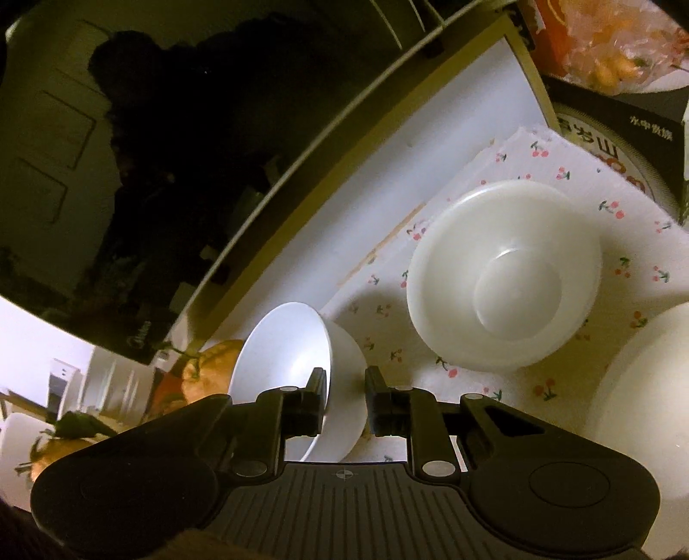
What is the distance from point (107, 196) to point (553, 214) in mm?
258

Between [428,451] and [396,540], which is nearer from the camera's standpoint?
[396,540]

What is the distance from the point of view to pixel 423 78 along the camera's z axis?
0.202 metres

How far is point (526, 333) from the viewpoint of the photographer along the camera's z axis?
164mm

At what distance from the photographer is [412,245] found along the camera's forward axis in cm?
25.4

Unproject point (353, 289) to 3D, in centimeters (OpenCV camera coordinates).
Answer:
(0.7, -0.8, 28.3)

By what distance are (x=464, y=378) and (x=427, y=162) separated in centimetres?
17.9

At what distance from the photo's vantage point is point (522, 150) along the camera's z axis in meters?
0.203

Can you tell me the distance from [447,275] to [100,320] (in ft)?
0.857

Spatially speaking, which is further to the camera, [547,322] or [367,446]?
[367,446]

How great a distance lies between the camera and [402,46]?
0.470ft

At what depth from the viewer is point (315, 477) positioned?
0.054 m

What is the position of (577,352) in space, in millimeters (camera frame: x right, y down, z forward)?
(124, 29, 139)

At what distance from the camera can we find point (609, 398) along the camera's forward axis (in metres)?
0.116

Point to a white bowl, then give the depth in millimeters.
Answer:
(504, 275), 188 millimeters

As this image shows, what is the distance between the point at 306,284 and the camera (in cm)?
29.9

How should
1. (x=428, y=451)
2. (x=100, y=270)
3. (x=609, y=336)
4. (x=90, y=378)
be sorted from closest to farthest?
(x=428, y=451)
(x=609, y=336)
(x=100, y=270)
(x=90, y=378)

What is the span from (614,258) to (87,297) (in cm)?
35.3
